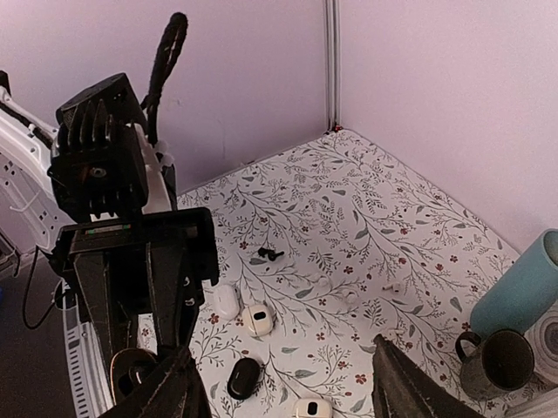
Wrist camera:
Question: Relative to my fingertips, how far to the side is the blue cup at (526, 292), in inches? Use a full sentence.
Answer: The horizontal offset in the image from the tool tip to the blue cup at (526, 292) is 12.0 in to the right.

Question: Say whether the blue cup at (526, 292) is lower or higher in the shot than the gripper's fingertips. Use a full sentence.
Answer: In the shot, the blue cup at (526, 292) appears higher than the gripper's fingertips.

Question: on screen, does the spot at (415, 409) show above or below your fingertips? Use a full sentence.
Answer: The spot at (415, 409) appears below the fingertips in the photo.

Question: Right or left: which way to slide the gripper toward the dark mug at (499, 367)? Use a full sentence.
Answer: Compared with the jaws, the dark mug at (499, 367) is off to the right.

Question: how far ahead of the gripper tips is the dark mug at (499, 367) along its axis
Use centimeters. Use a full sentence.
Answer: The approach-axis offset between the TCP and the dark mug at (499, 367) is 12.3 cm.

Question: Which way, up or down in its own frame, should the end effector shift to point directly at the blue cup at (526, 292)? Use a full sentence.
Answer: In the gripper's frame, pointing straight at the blue cup at (526, 292) requires the gripper to move down.

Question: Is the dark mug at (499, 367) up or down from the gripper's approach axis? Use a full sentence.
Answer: In gripper coordinates, the vertical direction toward the dark mug at (499, 367) is down.

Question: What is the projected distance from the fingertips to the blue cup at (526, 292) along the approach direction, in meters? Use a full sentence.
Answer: In the pointing direction, the distance still to close between the jaws and the blue cup at (526, 292) is 0.137 m.

